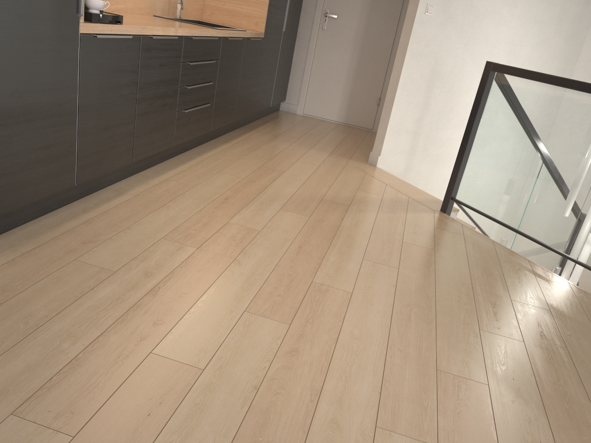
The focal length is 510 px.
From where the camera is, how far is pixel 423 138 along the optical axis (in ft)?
14.6

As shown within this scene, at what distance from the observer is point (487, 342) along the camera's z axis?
79.9 inches

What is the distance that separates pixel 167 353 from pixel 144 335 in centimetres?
12

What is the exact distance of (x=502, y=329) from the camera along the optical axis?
2.14 m

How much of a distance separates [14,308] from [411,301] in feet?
5.02

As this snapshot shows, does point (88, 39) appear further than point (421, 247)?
No

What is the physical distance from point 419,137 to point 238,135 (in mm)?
1562

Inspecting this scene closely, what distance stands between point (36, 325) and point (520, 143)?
2663 mm

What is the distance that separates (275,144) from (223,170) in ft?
3.42

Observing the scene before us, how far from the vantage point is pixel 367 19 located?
17.9ft

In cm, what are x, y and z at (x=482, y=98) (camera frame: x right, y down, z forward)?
(116, -77, 318)

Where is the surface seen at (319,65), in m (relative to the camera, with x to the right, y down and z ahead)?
(0.27, -1.75, 5.72)

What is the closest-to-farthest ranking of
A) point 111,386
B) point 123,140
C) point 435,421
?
point 111,386 < point 435,421 < point 123,140

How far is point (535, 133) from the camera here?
115 inches

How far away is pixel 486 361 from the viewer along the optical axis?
6.23 ft

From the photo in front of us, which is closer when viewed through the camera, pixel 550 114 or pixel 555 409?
pixel 555 409

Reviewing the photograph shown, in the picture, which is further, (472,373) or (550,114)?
(550,114)

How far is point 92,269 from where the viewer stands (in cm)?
199

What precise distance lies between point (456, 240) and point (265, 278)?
139 centimetres

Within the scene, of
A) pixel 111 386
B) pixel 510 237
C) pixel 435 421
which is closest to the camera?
pixel 111 386

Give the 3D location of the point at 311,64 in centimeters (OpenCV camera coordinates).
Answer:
(18, -176, 574)

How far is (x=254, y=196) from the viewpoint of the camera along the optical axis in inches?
122

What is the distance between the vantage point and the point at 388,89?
4157mm
